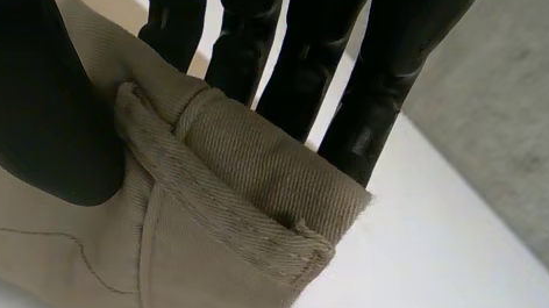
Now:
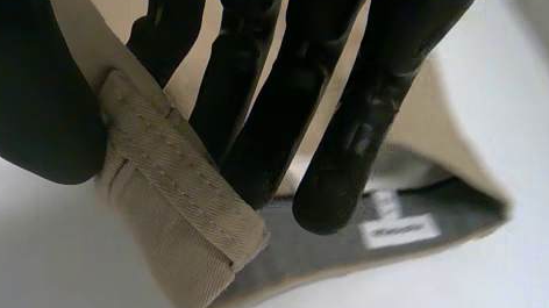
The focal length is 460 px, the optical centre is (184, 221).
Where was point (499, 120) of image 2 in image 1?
[443, 250]
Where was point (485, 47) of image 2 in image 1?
[416, 183]
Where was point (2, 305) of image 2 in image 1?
out of view
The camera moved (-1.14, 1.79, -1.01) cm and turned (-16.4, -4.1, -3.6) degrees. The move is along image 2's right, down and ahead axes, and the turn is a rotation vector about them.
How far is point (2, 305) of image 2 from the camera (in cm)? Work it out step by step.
In image 1: out of view, so can't triangulate
Estimated depth ≈ 20.1 cm
